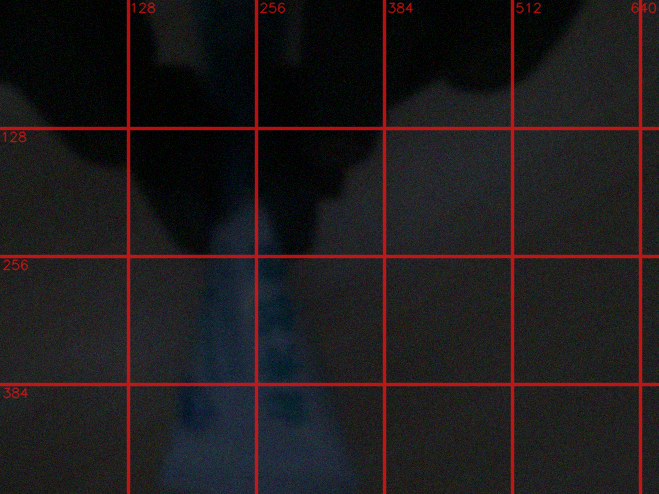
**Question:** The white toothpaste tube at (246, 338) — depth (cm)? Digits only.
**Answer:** 8.4

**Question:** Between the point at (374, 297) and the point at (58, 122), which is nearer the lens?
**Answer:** point at (58, 122)

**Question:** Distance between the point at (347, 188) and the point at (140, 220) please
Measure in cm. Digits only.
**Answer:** 6.9

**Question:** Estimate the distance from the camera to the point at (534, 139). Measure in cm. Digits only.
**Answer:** 15.2

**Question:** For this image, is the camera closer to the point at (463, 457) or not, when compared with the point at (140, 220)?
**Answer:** No.

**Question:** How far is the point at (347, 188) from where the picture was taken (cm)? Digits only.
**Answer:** 14.8

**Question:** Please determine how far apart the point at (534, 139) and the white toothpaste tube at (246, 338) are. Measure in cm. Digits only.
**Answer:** 11.9

